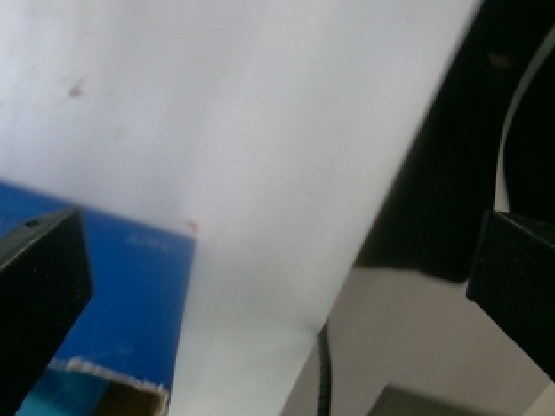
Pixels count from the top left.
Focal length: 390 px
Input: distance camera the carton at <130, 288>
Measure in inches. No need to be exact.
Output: 9 in
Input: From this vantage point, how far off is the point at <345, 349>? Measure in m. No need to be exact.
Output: 1.21 m
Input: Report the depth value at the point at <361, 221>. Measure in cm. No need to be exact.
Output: 34 cm
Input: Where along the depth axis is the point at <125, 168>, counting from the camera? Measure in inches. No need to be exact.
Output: 12 in
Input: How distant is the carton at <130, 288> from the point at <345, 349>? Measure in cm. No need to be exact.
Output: 110 cm
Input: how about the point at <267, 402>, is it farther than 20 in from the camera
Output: no
